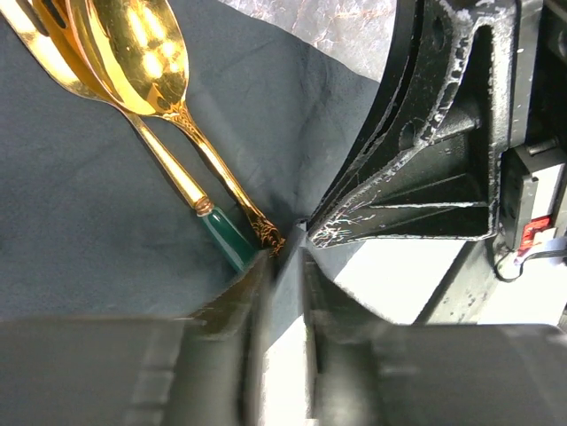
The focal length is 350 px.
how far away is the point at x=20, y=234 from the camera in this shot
11.0 cm
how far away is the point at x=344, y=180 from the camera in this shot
14.8 cm
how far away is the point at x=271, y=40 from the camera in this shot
15.4 cm
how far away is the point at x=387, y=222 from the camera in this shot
15.9 cm
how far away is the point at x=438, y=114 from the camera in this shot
9.6 cm
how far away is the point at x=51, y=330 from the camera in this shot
3.4 cm
